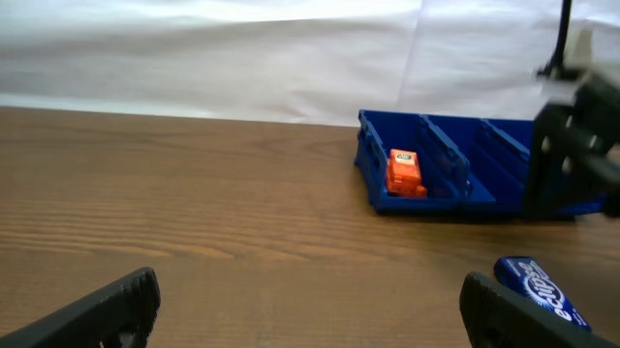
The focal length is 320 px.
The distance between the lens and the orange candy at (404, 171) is 40.6 centimeters.
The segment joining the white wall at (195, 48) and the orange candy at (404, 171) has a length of 40.6 centimeters.
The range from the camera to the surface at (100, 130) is 52.8 centimeters.
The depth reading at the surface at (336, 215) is 39.0 centimeters.
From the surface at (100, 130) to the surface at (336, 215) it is 42.8 centimeters.
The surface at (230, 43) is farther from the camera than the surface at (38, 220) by 19.6 centimeters.
